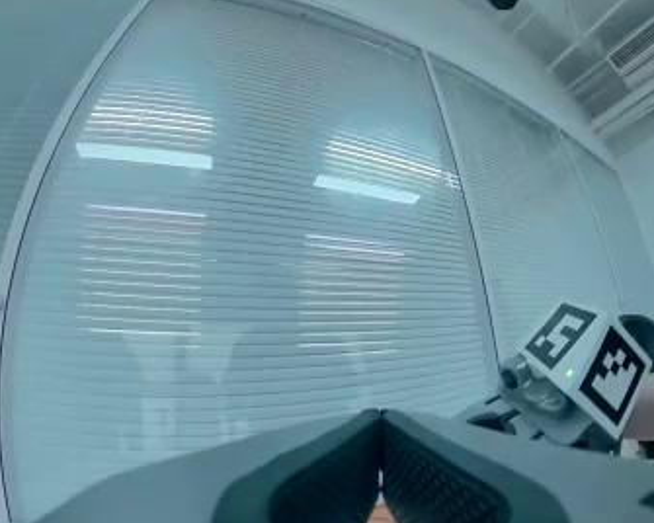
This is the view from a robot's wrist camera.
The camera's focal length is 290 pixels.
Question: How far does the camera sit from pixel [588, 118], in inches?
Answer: 68.0

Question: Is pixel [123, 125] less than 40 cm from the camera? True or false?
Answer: false

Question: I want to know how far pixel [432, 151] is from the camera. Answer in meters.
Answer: 0.836

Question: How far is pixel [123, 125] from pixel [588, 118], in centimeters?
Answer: 299.0

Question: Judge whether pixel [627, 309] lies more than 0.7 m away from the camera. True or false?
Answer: true

